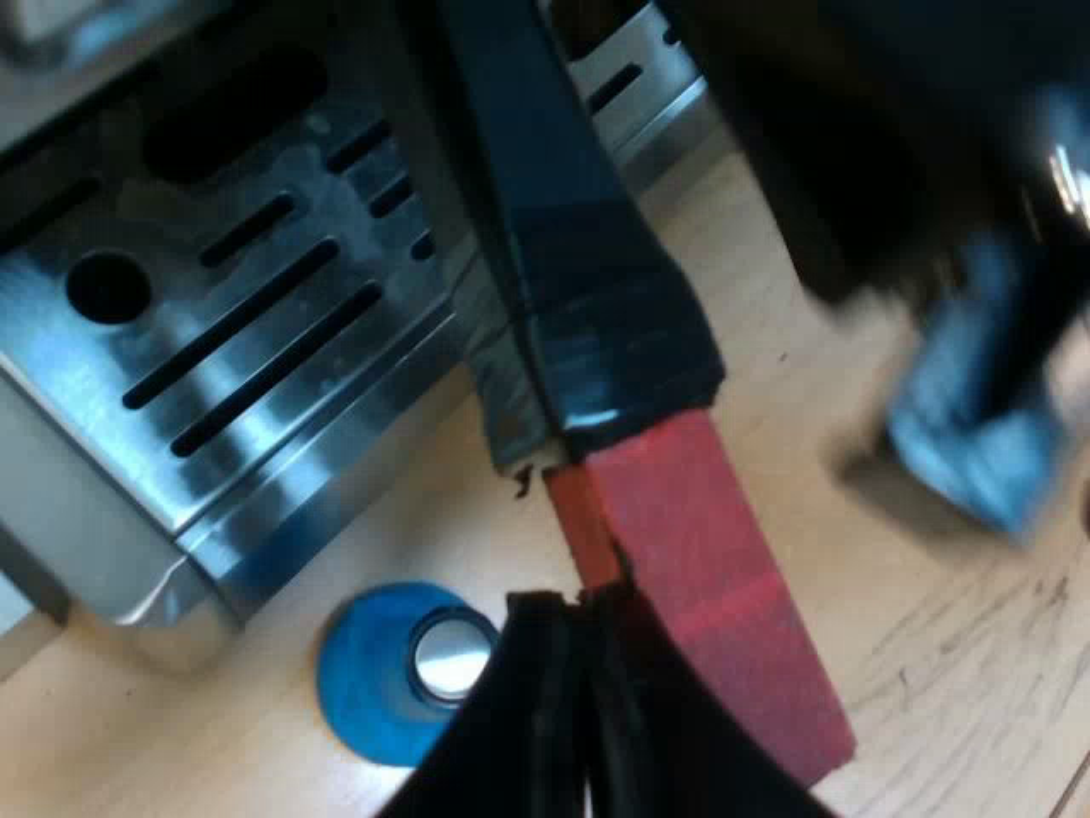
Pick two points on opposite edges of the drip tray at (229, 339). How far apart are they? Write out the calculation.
True size: about 13.1 cm
Opposite edges: (118, 82), (283, 584)
Size in pixels = sqrt((283 - 118)^2 + (584 - 82)^2) = 528 px
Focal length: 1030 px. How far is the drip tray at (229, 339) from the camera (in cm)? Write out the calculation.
Depth = focal length * true size / size in pixels = 1030 * 13.1 / 528 = 25.6 cm
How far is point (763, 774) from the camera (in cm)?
7.6
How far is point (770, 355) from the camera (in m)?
0.37
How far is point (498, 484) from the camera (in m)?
0.32
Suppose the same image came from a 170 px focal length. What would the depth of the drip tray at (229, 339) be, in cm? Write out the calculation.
Depth = focal length * true size / size in pixels = 170 * 13.1 / 528 = 4.2 cm
